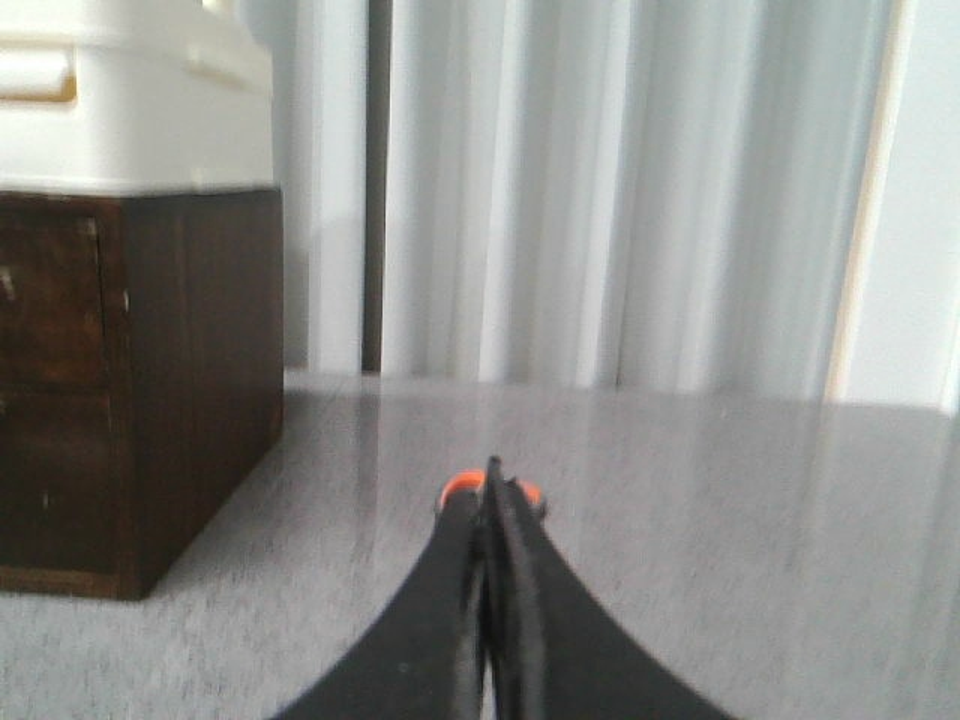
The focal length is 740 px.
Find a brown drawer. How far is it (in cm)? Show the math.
Position in the image: (51, 318)
Endpoints: (52, 216), (52, 383)
Size in the image = 383 - 216 = 167 px
Real size ≈ 8.2 cm
Depth = focal length × real size / size in the image = 740 × 8.2 / 167 = 36.3 cm
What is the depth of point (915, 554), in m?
0.499
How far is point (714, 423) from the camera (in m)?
0.741
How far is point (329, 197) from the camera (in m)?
0.783
